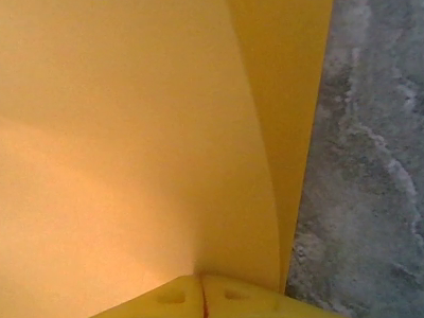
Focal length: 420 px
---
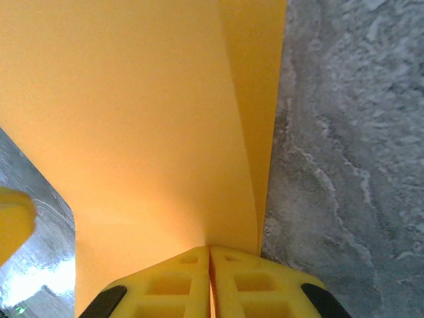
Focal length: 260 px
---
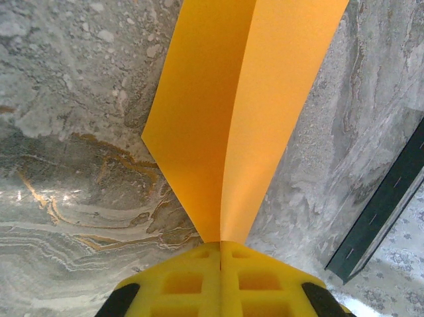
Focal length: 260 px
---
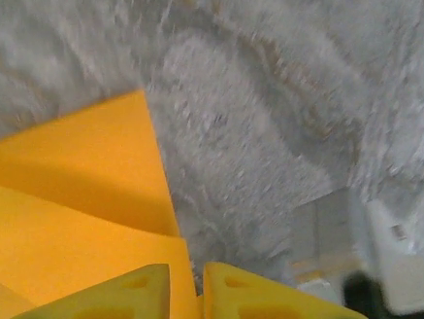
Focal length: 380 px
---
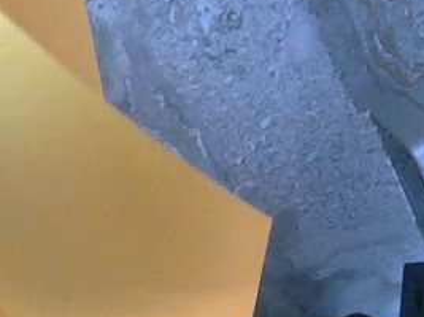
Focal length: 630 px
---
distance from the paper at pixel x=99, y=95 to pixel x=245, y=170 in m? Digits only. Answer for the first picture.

0.03

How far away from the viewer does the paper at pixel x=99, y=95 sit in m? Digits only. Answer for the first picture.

0.08

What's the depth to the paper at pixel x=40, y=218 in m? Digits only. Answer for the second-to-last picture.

0.12

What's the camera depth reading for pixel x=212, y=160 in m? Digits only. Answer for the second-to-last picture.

0.17

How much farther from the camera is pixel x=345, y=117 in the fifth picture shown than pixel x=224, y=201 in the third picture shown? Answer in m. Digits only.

0.11

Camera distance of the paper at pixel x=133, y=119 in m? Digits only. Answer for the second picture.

0.08

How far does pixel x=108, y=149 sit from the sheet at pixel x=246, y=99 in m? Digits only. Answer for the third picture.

0.05

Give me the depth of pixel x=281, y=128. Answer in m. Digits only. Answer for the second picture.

0.06

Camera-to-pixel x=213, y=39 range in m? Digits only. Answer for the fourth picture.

0.16

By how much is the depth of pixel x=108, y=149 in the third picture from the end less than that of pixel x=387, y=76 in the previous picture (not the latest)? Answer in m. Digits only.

0.18

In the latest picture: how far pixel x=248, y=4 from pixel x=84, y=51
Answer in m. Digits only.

0.05

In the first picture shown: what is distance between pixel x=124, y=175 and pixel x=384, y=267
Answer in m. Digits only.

0.05

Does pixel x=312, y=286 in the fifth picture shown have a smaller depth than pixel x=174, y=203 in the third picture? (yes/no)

No.

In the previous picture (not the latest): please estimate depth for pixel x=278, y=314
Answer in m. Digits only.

0.07

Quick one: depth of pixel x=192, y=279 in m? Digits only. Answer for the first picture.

0.09

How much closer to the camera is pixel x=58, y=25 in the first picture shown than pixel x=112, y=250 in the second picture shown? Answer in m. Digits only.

0.04

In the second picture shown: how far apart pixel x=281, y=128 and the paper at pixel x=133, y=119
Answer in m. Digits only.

0.05

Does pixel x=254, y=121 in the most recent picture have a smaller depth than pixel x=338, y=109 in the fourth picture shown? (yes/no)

Yes.

